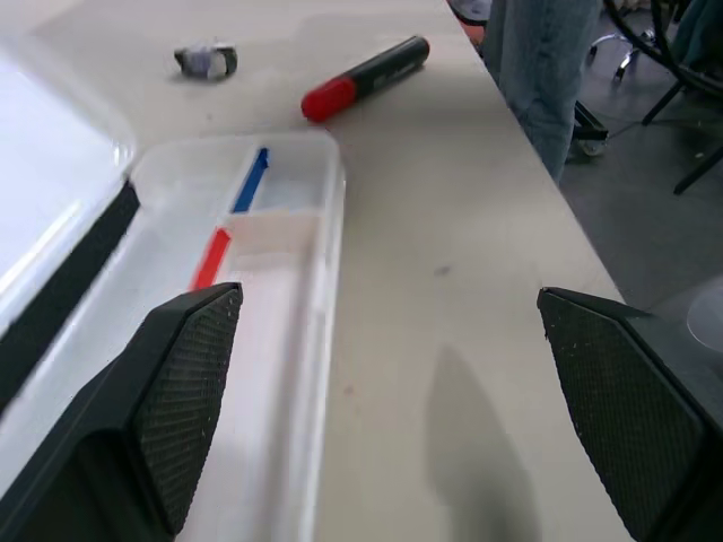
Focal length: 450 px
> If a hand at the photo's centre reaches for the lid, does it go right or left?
Left.
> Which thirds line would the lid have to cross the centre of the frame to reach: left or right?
Right.
